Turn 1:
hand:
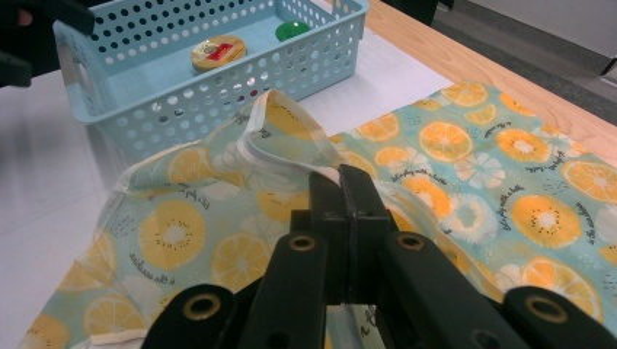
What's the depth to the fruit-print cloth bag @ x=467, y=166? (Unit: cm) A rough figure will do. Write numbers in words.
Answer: Twenty-nine centimetres
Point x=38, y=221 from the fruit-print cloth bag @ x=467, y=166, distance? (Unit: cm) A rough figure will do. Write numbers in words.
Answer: Forty centimetres
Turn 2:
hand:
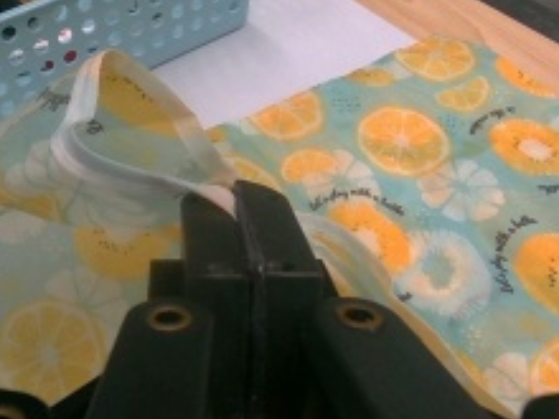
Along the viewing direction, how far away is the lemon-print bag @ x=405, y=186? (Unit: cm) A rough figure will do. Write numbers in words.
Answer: Thirty-one centimetres
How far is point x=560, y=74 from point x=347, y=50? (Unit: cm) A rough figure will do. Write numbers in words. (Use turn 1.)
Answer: One hundred forty-two centimetres
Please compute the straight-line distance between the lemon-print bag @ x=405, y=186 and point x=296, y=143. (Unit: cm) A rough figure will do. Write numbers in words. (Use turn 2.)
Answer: Six centimetres
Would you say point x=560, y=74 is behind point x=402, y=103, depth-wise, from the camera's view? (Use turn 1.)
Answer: Yes
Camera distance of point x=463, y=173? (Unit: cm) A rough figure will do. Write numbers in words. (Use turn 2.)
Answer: Thirty-two centimetres
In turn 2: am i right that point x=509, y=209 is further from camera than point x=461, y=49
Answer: No
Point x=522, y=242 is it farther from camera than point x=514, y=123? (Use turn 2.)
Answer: No
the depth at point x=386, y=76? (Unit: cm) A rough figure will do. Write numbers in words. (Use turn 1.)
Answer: Thirty-eight centimetres
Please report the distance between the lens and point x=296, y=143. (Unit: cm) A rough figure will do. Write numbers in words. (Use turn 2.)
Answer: Thirty-two centimetres
